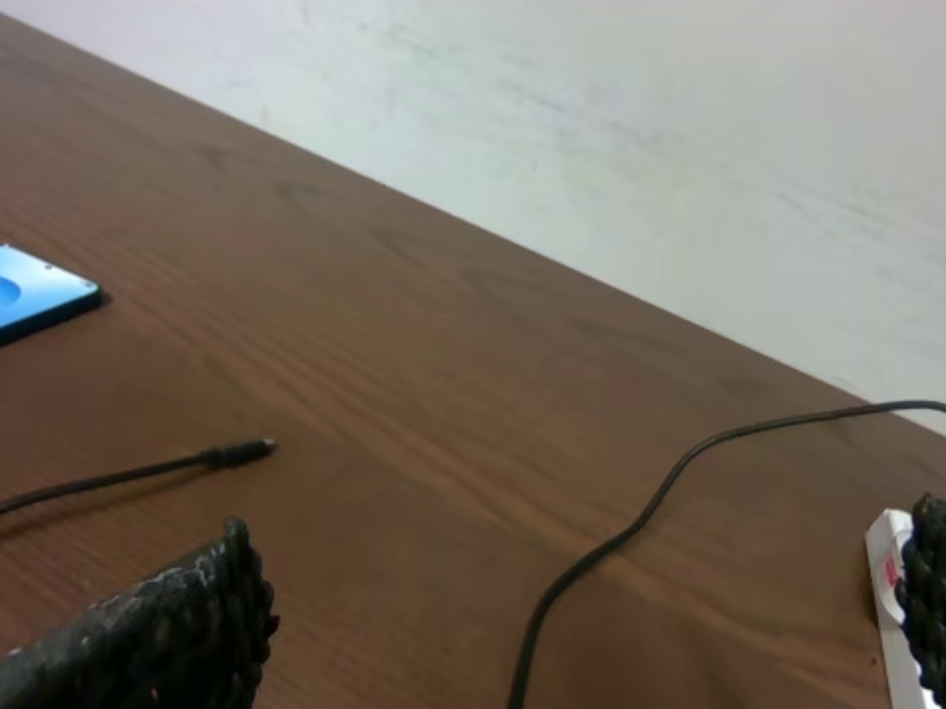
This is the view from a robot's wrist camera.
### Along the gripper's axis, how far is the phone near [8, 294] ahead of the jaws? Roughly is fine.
Close to 25 centimeters.

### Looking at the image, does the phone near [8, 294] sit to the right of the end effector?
No

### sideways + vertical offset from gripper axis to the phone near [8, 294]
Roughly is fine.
It's 30 centimeters left and 4 centimeters down in the gripper's frame.

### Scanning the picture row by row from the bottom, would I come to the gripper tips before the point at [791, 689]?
No.

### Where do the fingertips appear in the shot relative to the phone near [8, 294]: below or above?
In the shot, the fingertips are below the phone near [8, 294].

